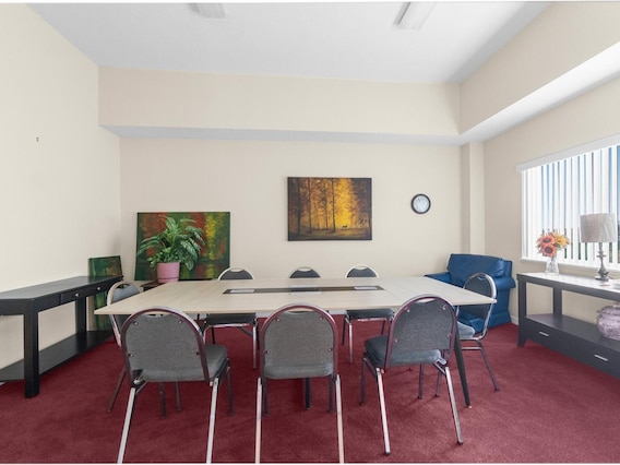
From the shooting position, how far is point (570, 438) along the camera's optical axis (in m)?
1.93

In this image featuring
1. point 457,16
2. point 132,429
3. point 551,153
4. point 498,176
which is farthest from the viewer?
point 498,176

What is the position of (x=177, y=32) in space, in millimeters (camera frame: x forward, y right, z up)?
(3462, -1457, 2216)

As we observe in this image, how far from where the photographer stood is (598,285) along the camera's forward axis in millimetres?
2740

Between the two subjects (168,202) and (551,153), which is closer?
(551,153)

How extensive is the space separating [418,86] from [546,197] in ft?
7.72

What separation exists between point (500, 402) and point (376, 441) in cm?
116

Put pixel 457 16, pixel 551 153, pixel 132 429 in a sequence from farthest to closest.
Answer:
1. pixel 551 153
2. pixel 457 16
3. pixel 132 429

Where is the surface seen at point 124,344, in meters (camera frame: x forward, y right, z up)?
(1.84, -1.07, -0.65)

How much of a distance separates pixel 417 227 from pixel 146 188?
4389mm

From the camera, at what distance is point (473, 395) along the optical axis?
248 cm

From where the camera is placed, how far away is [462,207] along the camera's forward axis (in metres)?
5.17

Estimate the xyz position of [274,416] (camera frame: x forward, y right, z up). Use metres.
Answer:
(2.26, -0.25, -1.35)

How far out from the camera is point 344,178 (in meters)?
4.99

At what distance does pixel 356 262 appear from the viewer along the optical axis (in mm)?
5049

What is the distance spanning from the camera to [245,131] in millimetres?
4495

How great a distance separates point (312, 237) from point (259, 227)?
0.87 m

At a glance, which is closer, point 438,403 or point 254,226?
point 438,403

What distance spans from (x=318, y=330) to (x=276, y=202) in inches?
133

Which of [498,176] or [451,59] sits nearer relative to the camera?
[451,59]

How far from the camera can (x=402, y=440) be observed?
1.96m

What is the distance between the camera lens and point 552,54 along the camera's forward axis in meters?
2.91

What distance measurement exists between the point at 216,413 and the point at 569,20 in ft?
14.9
